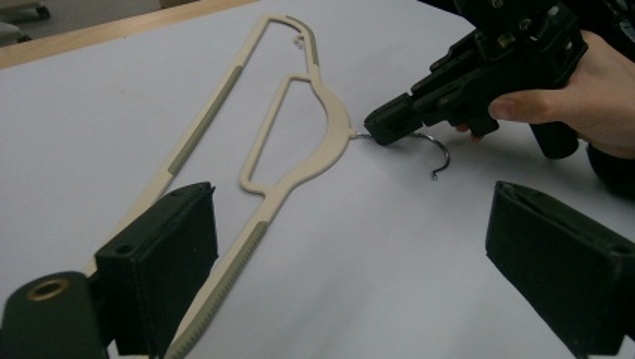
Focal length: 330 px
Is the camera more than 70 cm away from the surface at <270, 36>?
no
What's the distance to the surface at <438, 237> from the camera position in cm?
Roughly 20.7 cm from the viewpoint.
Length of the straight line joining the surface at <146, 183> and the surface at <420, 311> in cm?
That's roughly 18.9 cm.
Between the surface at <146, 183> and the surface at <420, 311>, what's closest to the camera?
The surface at <420, 311> is the nearer one.
